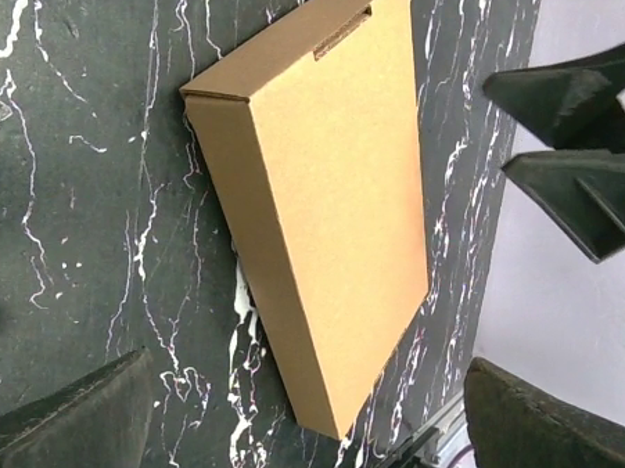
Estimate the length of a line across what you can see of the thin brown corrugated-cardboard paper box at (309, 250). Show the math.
Actual size ≈ 20.8 cm
Edge pixels: (293, 12), (322, 432)
Size in the image = sqrt((322 - 293)^2 + (432 - 12)^2) = 421 px
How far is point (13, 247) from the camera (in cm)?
14.9
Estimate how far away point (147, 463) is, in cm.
21.5
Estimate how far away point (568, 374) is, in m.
0.722
